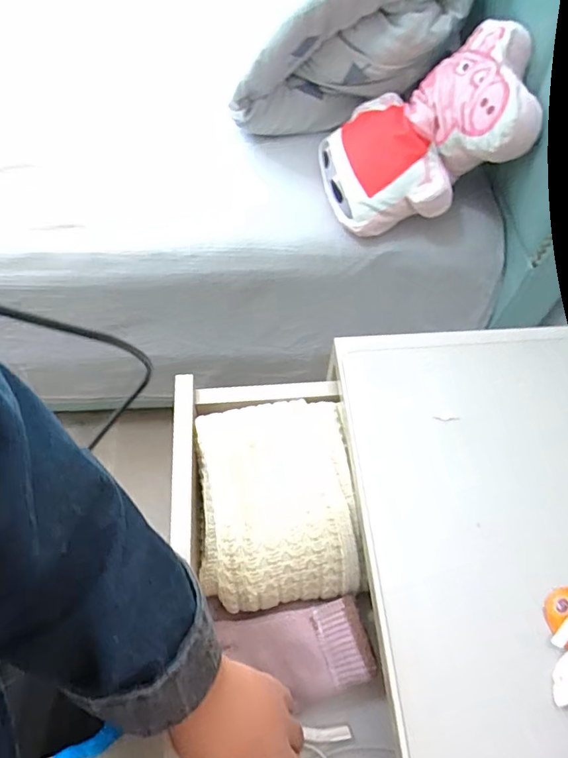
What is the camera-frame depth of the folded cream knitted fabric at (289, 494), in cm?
47.7
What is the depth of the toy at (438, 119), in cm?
92.1
